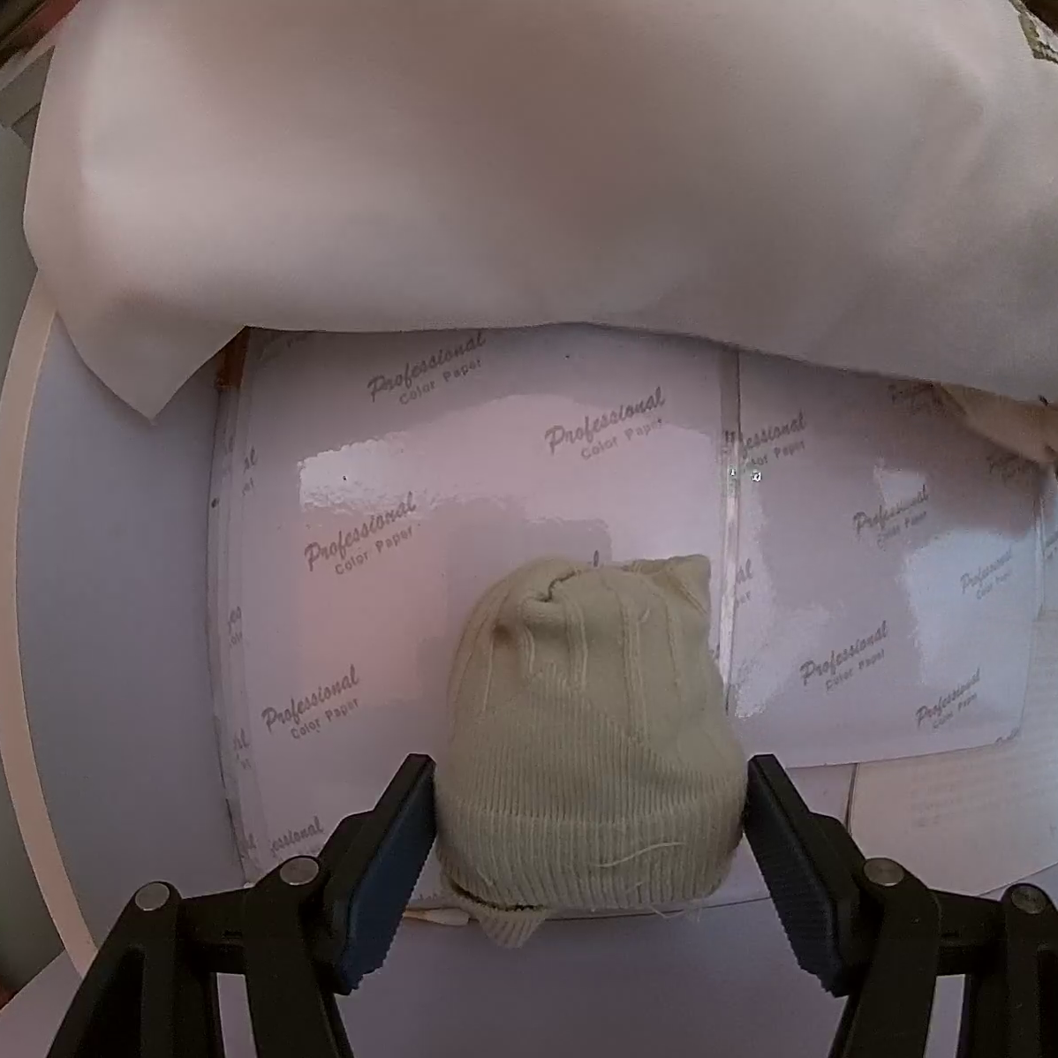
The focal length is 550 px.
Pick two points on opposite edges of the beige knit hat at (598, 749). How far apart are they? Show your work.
True size ≈ 6.2 cm
Endpoints: (448, 723), (746, 776)
Size in the image = √((746 − 448)² + (776 − 723)²) = 303 px
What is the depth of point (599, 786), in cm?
9.8
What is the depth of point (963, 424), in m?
0.14
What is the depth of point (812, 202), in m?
0.07
